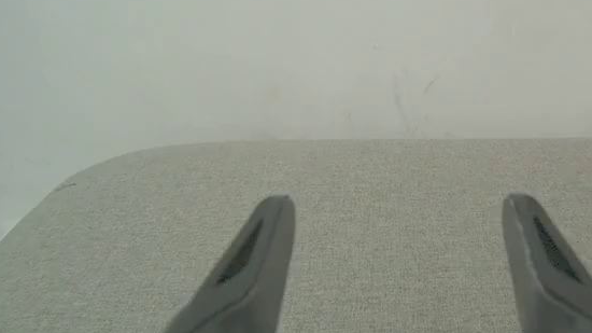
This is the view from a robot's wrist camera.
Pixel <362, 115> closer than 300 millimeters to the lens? no
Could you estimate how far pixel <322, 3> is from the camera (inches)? 22.2 inches
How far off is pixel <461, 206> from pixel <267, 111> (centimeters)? 35.3 centimeters
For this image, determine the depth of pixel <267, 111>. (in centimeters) 64.8 centimeters
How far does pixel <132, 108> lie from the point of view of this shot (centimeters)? 67.6 centimeters
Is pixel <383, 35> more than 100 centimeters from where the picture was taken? no
